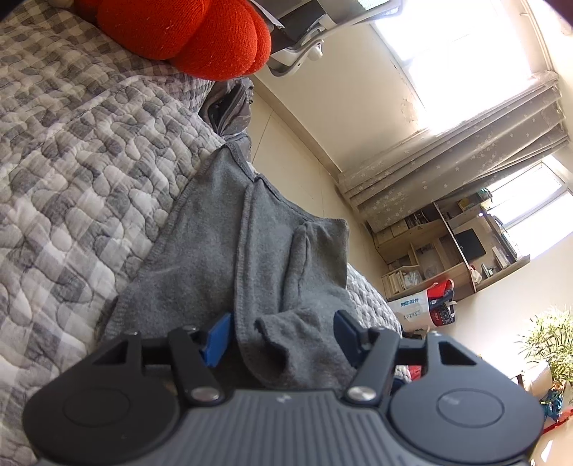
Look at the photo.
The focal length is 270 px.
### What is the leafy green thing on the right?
A plant

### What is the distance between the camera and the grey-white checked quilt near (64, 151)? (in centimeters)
11.9

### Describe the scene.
A tilted view of a bedroom shows a bed with a mottled grey quilted cover and dark grey fabric lying on it. A plush red-orange object sits near the top left, and black gripper parts with blue pieces fill the bottom edge. Bright windows, grey curtains, wooden shelves and a plant are in the background.

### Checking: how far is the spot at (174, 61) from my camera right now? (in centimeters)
25.8

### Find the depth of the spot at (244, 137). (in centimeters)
73.0

